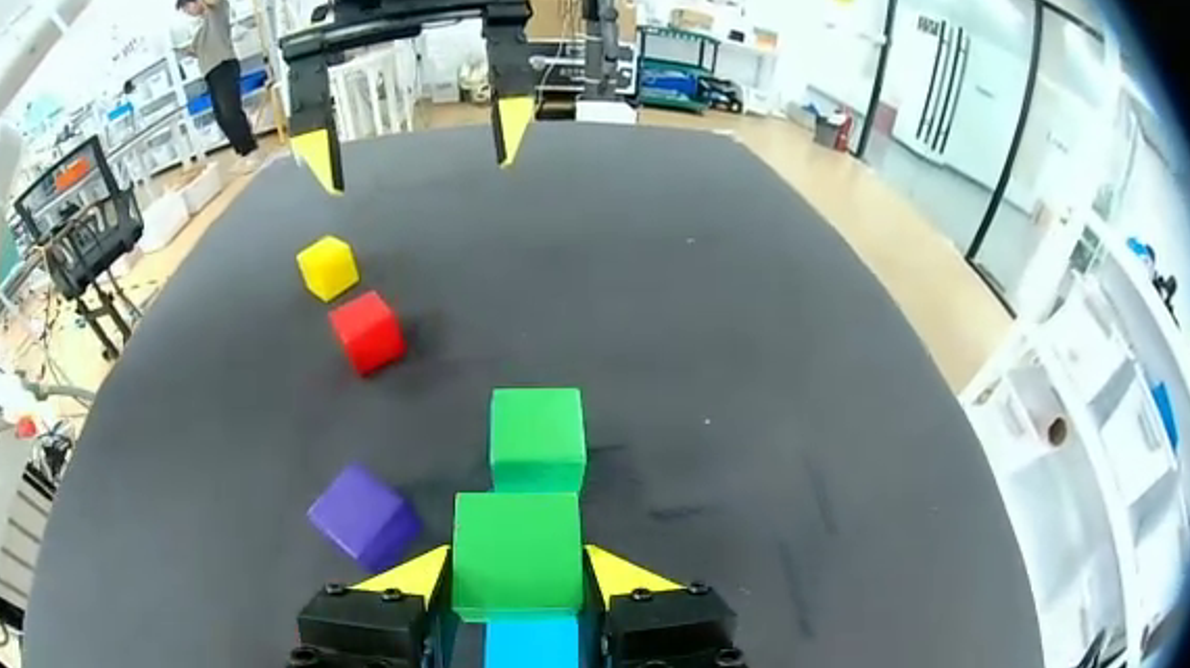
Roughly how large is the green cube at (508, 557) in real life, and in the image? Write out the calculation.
Actual span: about 3.0 cm
Endpoints: (451, 557), (581, 557)
Apparent span = 581 - 451 = 130 px
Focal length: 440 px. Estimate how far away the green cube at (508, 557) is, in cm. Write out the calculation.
Depth = focal length * actual span / apparent span = 440 * 3.0 / 130 = 10.2 cm
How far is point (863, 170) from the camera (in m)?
2.740
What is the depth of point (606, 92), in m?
2.029
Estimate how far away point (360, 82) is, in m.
2.124
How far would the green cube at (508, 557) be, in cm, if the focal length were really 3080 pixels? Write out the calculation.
Depth = focal length * actual span / apparent span = 3080 * 3.0 / 130 = 71.1 cm
